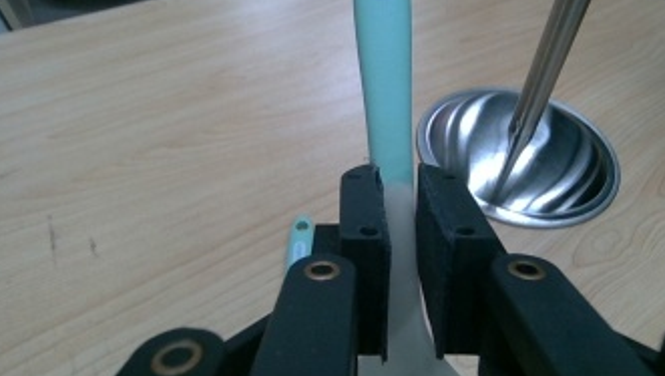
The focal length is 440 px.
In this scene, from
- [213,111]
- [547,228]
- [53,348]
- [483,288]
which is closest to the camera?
[483,288]

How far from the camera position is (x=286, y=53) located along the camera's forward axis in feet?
1.35

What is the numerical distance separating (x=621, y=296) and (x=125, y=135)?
35.3cm

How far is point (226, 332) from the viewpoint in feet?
0.77

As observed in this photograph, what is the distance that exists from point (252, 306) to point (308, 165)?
111mm

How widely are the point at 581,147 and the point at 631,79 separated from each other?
0.417ft

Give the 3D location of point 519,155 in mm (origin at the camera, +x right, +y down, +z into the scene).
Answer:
(135, -23, 307)

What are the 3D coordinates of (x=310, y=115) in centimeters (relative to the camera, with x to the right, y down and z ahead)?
(-1.7, -5.8, 35.1)

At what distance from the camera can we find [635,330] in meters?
0.23

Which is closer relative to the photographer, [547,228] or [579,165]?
[547,228]

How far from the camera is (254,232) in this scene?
0.910ft

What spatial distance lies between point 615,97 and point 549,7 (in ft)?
0.53

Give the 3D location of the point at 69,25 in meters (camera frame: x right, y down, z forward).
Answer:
(-0.266, -0.165, 0.448)

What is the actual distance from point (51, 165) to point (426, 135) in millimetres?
273

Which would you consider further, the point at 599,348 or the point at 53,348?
the point at 53,348

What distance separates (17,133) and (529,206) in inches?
14.92

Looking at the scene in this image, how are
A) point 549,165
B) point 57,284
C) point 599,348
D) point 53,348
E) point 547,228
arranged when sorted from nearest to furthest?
point 599,348 < point 53,348 < point 57,284 < point 547,228 < point 549,165

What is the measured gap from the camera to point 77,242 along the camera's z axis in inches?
10.81

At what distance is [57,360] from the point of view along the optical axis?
0.23 metres

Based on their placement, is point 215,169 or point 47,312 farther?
point 215,169

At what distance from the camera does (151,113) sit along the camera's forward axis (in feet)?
1.16

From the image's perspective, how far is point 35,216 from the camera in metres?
0.29

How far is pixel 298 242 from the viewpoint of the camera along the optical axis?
26.4cm
